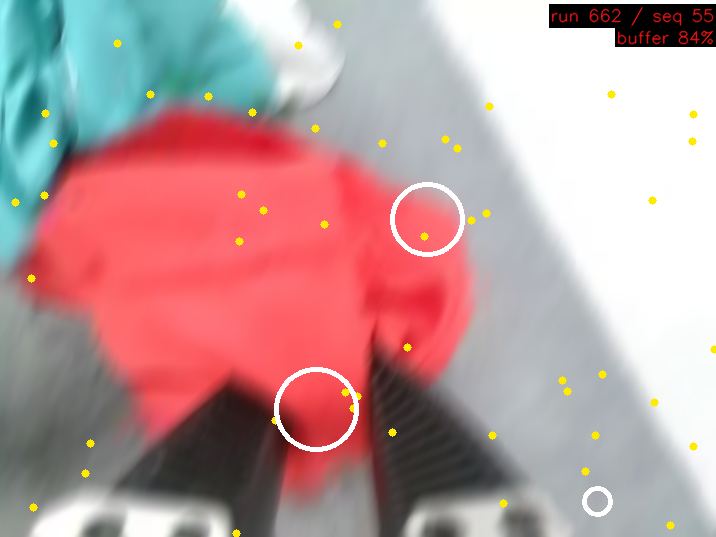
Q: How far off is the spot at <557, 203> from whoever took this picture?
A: Approx. 0.467 meters
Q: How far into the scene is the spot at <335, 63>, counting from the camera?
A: Approx. 0.428 meters
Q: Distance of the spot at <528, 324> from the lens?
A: Approx. 0.434 meters
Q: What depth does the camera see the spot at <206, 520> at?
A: Approx. 0.072 meters
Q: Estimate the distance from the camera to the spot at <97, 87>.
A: Approx. 0.283 meters
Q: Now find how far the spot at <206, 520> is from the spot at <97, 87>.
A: Approx. 0.283 meters
